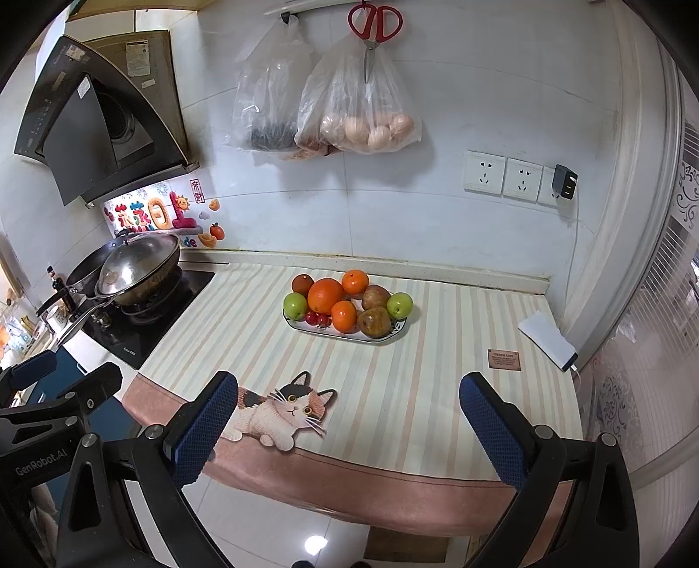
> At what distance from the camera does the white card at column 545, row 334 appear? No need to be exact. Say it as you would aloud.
Fifty centimetres.
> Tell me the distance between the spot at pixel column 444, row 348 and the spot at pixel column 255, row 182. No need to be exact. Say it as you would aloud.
Sixty-two centimetres.
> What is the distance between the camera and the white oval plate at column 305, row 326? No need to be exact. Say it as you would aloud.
Sixty centimetres.
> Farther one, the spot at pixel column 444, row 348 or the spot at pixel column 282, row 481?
The spot at pixel column 444, row 348.
